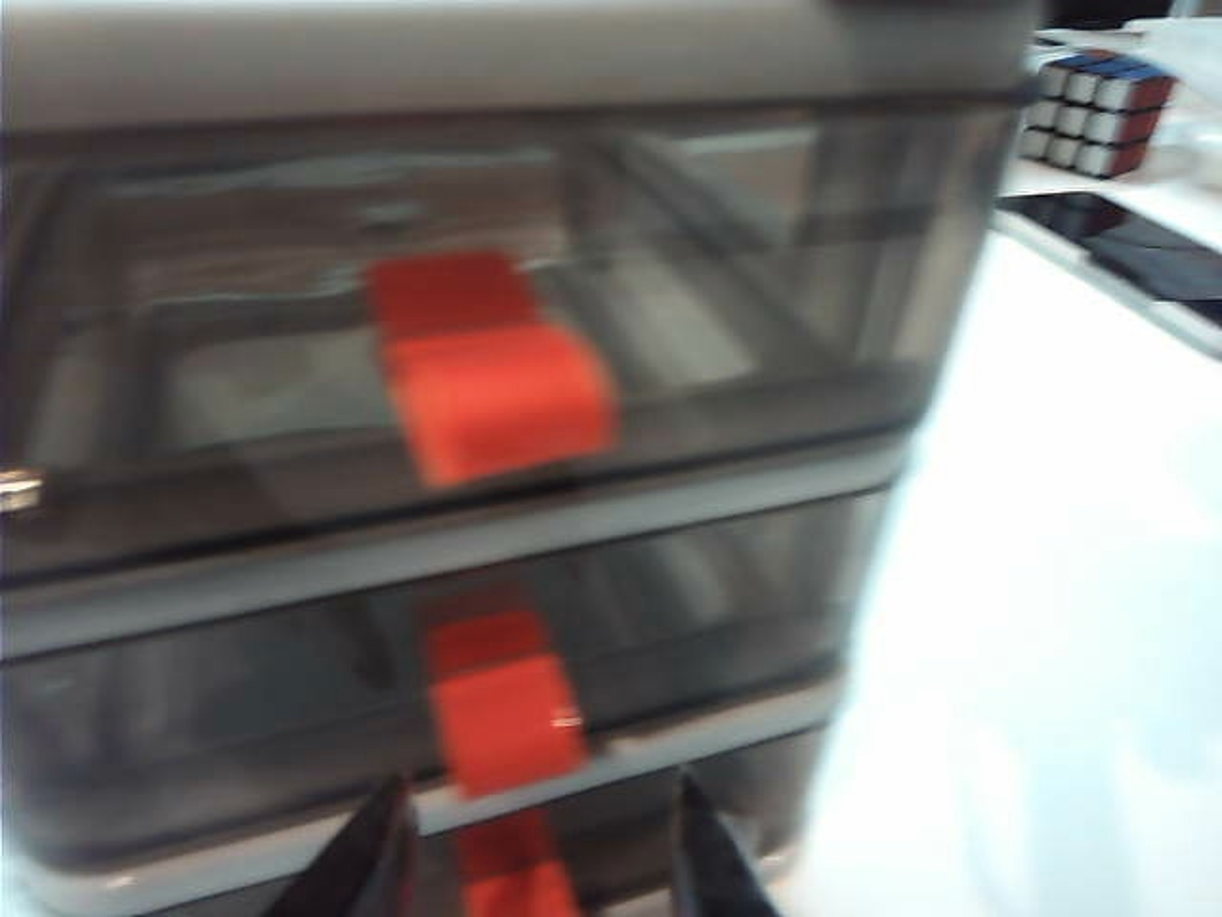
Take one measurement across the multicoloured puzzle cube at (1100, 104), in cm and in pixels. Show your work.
True size ≈ 7.4 cm
Edges: (1082, 173), (1115, 52)
Size in pixels = √((1115 − 1082)² + (173 − 52)²) = 125 px
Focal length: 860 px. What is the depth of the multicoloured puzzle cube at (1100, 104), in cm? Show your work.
Distance from the camera = focal length × true size ÷ size in pixels = 860 × 7.4 ÷ 125 = 50.9 cm
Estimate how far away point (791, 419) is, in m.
0.111
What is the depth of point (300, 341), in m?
0.082
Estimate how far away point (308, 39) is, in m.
0.066
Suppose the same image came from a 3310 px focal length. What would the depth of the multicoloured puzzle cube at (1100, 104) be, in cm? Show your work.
Distance from the camera = focal length × true size ÷ size in pixels = 3310 × 7.4 ÷ 125 = 196.0 cm
